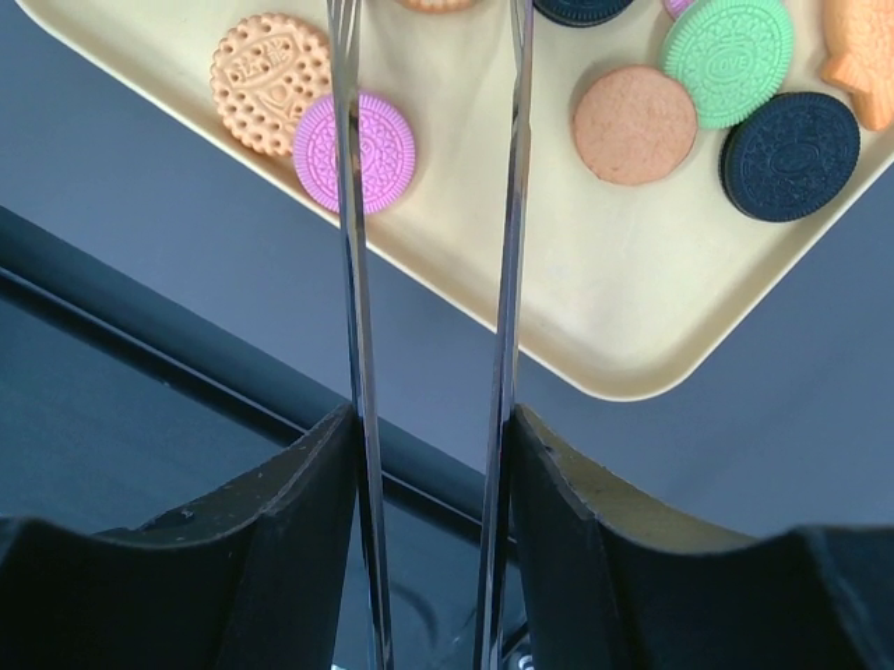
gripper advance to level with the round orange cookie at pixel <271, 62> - 12 centimetres
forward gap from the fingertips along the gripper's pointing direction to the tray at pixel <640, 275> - 9 centimetres
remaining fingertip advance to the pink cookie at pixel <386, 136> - 10 centimetres
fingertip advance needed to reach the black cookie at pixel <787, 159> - 10 centimetres
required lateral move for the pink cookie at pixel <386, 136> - left
